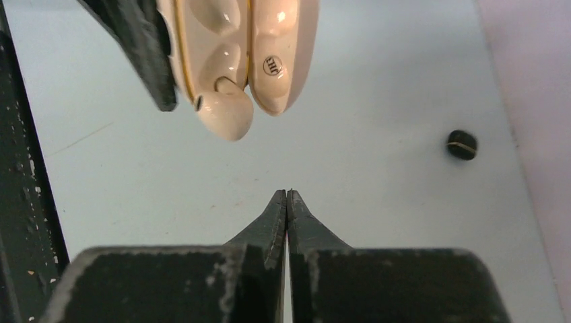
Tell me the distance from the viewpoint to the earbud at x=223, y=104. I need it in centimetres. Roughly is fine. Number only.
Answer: 8
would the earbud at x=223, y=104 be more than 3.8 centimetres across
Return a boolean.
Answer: False
